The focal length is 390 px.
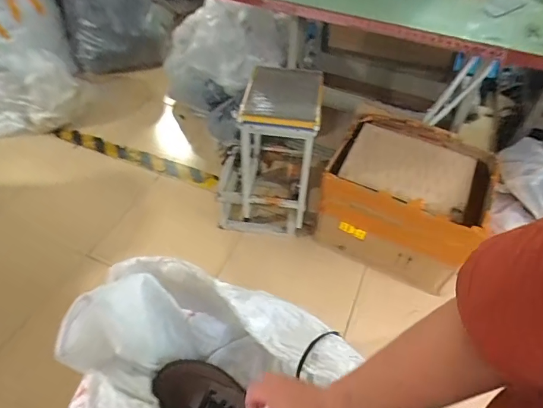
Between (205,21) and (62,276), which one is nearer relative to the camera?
(62,276)

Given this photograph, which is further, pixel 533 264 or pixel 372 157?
pixel 372 157

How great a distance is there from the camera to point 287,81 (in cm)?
128.0

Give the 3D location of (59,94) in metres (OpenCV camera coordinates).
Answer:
(-0.991, -0.510, 1.802)

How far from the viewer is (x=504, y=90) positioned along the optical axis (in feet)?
6.619

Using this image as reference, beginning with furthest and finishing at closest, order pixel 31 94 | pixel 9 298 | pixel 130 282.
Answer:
1. pixel 31 94
2. pixel 9 298
3. pixel 130 282

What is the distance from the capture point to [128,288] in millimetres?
715

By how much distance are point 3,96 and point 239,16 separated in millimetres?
1137

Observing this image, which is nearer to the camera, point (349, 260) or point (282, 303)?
point (282, 303)

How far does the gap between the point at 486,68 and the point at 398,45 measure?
1.788 ft

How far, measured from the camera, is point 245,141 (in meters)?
1.203

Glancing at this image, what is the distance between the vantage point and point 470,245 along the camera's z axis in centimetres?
117.0

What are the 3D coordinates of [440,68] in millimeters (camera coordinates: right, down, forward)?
(935, -751, 2131)

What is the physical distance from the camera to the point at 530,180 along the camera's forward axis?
1310 millimetres

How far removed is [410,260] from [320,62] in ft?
4.100

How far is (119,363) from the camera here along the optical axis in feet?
2.202

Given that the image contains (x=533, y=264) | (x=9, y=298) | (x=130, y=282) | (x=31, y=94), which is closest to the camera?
(x=533, y=264)

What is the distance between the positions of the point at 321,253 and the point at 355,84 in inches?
38.28

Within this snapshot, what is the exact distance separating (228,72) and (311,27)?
55.7cm

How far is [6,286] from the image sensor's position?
4.344 feet

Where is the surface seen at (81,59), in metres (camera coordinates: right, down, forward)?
(-1.039, -0.790, 2.103)

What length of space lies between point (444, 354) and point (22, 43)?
213.7cm

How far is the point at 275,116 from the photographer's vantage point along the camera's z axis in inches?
44.17
